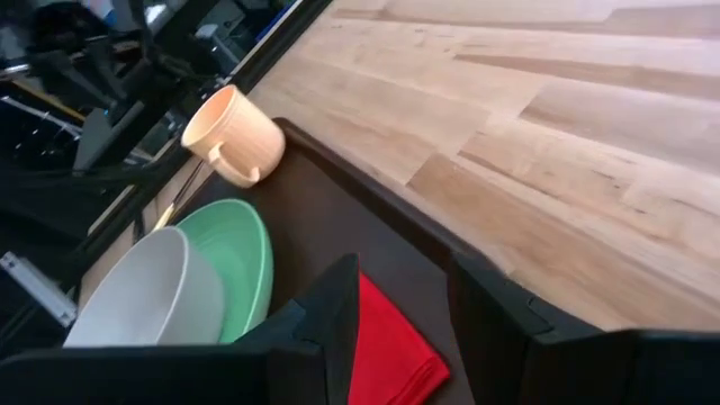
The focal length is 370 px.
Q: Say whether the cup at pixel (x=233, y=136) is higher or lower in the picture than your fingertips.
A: higher
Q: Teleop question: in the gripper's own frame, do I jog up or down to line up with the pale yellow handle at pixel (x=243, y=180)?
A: down
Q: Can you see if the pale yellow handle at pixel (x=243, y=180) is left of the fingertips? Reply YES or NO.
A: YES
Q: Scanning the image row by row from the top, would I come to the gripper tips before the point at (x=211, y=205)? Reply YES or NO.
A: NO
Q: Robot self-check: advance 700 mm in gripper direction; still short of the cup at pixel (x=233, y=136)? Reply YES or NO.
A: NO
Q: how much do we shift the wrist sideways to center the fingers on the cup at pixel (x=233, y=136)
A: left 153 mm
